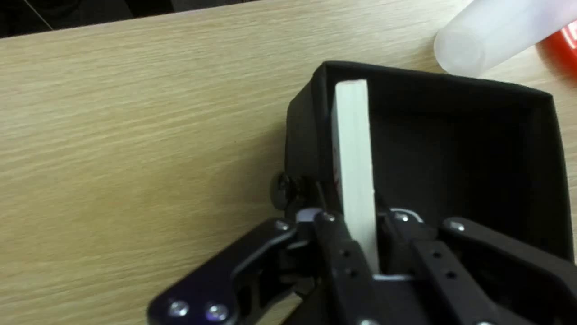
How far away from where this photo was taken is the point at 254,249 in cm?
10.6

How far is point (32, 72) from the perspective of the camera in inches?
9.03

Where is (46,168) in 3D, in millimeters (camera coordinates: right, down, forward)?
(-164, 3, 224)

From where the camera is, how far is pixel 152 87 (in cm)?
24.1

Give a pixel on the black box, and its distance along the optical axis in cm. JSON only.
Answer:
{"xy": [451, 140], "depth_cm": 26.8}

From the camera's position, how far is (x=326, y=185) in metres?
0.159

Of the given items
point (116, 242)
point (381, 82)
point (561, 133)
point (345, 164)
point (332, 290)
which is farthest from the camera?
point (561, 133)

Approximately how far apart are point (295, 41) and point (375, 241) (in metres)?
0.182

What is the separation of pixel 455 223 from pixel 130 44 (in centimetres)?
24.0

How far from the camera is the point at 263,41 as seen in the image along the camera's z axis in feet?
0.847

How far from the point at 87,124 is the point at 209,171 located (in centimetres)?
9.0

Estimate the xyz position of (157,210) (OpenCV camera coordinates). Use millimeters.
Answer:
(-92, 32, 232)

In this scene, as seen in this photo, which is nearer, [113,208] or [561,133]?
[113,208]

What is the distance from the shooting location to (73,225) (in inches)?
8.78

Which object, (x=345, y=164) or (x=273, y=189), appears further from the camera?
(x=273, y=189)

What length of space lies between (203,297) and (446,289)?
61 mm

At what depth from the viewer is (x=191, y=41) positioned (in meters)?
0.249

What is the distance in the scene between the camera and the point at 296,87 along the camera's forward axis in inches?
10.16
